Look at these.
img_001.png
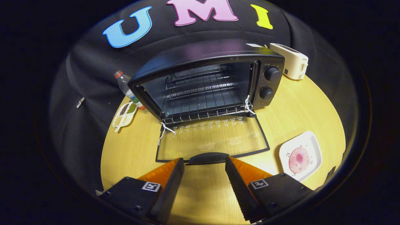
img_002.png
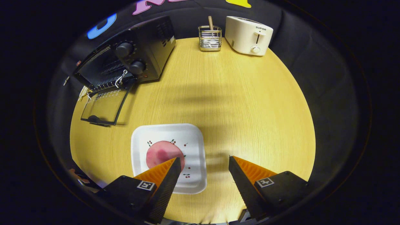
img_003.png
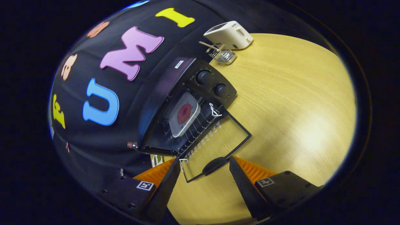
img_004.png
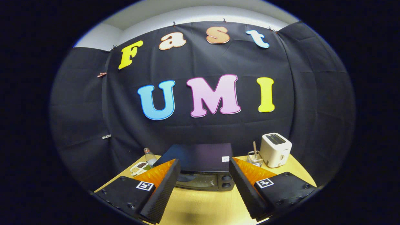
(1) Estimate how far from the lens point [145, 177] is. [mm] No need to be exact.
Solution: 82 millimetres
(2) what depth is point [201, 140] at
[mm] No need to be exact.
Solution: 830 millimetres
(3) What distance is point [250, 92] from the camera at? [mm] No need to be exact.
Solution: 751 millimetres
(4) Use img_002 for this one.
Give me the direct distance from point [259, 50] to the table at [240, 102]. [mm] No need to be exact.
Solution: 241 millimetres
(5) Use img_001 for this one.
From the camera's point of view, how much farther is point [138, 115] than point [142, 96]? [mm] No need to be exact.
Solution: 178 millimetres
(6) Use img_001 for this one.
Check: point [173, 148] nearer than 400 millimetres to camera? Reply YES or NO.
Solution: YES
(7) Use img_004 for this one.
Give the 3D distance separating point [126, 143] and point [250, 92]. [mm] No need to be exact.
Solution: 1299 millimetres
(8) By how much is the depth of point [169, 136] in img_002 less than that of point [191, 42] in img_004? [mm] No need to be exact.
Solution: 518 millimetres
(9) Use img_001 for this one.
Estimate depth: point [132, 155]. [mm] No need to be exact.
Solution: 279 millimetres
